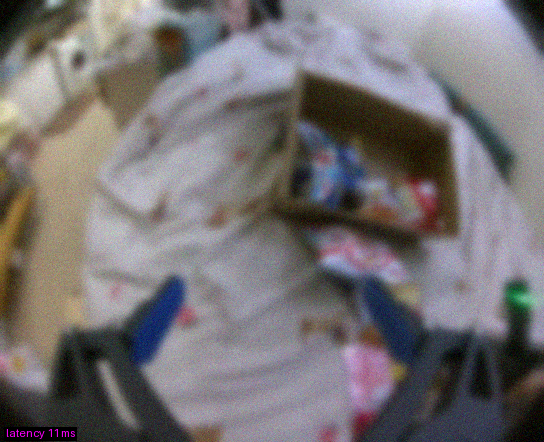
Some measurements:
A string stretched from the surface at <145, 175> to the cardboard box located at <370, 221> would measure 33.5 cm.
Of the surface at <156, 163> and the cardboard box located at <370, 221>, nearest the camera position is the cardboard box located at <370, 221>.
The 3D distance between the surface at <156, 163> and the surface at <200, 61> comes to 27.2 cm.
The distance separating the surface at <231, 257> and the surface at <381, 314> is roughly 18.0 cm.
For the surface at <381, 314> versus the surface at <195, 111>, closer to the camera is the surface at <381, 314>.
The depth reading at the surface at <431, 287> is 25.6 cm.
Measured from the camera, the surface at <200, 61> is 36.0 cm away.
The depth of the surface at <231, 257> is 23.1 cm.
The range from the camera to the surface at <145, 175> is 29.2 cm.
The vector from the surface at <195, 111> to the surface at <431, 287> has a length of 52.0 cm.
